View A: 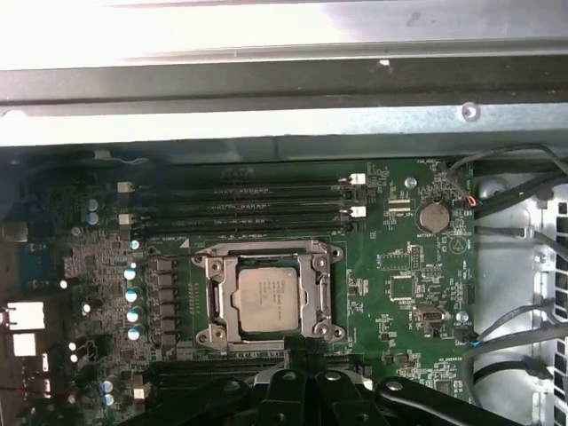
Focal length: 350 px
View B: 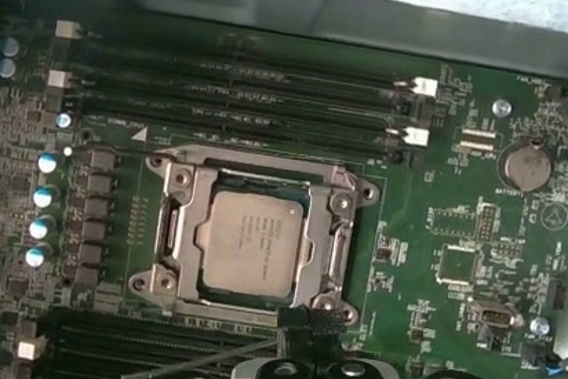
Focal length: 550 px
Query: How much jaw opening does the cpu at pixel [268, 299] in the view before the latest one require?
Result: Roughly 4.5 cm.
